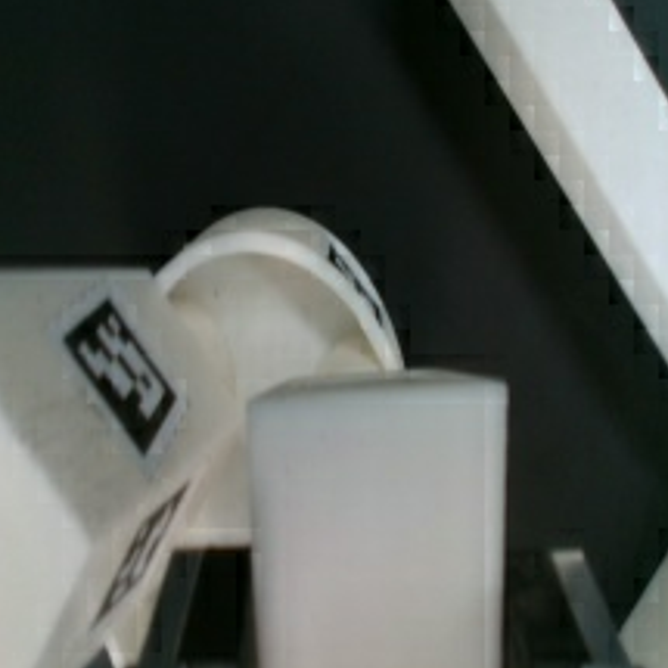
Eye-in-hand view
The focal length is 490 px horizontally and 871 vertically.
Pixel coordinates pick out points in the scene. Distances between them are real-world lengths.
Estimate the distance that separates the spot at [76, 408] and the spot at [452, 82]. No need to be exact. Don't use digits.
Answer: twelve centimetres
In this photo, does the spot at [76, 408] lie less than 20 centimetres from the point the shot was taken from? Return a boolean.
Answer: true
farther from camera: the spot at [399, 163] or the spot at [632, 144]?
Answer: the spot at [399, 163]
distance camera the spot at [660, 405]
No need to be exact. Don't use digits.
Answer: seventeen centimetres
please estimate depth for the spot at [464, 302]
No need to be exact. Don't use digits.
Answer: sixteen centimetres
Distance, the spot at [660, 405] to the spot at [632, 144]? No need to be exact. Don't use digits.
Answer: seven centimetres
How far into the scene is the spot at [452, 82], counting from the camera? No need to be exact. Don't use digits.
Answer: sixteen centimetres
